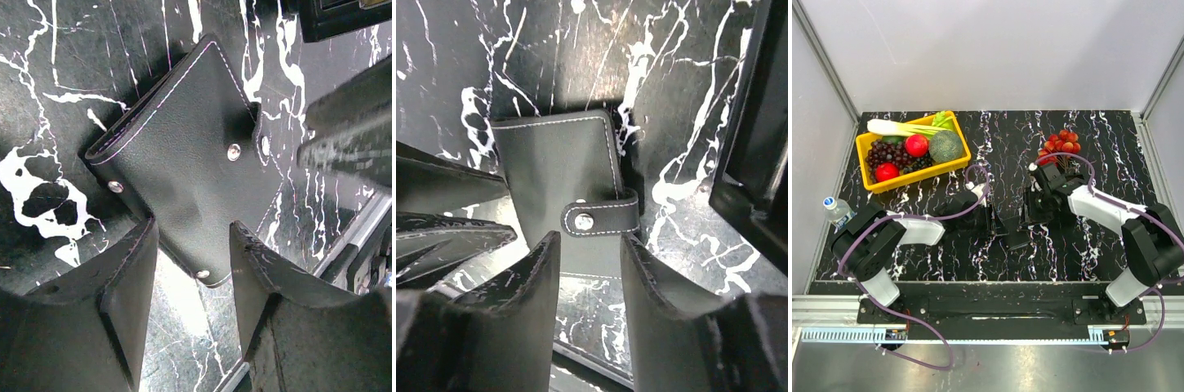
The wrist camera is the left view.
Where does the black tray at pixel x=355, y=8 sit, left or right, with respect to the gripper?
Right.
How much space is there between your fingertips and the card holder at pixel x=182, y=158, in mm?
30 mm.
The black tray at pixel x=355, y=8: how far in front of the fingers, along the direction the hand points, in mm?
91 mm.
